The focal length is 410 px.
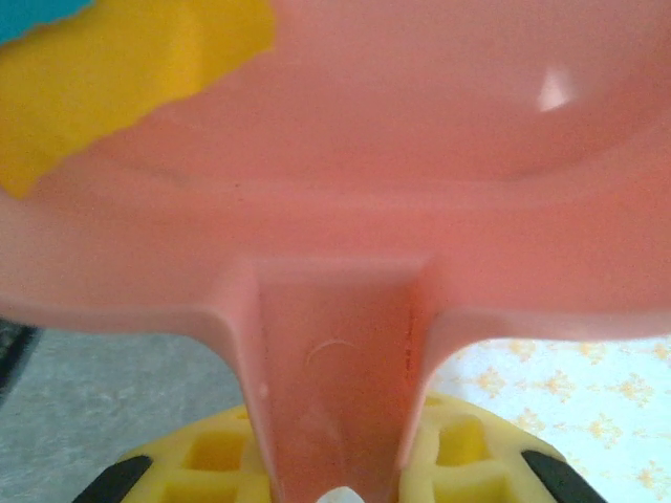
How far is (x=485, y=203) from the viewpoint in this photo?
68 millimetres

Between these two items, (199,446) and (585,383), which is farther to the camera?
(585,383)

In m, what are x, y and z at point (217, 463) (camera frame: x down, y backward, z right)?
(0.037, -0.072, -0.020)

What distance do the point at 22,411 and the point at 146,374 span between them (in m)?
0.16

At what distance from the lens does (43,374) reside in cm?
38.6

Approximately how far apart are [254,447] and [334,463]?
16 mm

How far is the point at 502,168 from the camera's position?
72 mm

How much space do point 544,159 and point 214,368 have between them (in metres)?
0.69

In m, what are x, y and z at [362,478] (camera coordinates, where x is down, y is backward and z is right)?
(0.041, -0.075, 0.006)

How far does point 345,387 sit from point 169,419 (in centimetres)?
59.0

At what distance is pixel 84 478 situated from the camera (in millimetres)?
430

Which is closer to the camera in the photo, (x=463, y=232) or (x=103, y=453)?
(x=463, y=232)

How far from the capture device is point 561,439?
712mm

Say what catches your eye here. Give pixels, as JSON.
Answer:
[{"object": "paper scraps", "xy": [106, 85]}]

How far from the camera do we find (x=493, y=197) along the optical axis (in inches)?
2.72

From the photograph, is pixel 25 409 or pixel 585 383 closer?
pixel 25 409

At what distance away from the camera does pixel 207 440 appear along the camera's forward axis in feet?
0.23

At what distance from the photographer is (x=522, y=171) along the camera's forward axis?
0.234ft
